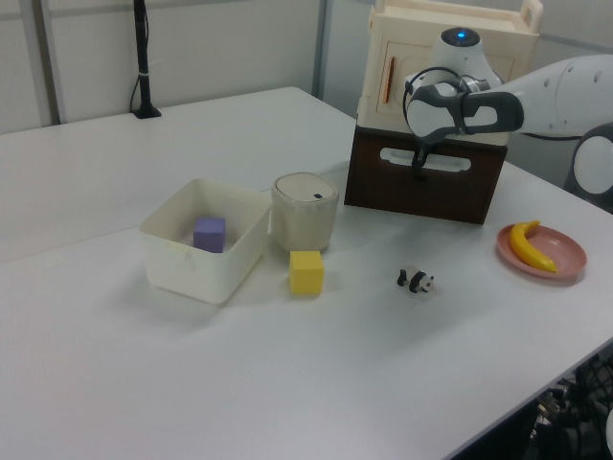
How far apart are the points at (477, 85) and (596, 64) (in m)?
0.270
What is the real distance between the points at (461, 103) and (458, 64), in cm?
14.7
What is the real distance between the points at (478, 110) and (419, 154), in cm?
34.6
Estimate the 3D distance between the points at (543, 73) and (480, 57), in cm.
21.3
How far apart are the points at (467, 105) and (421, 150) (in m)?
0.316
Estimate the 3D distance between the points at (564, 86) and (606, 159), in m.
0.164
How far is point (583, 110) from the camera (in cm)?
76.0
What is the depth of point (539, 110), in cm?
82.4
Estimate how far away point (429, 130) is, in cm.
100.0
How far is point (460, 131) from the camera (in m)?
0.945
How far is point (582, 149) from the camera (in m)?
0.697
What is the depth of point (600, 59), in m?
0.758
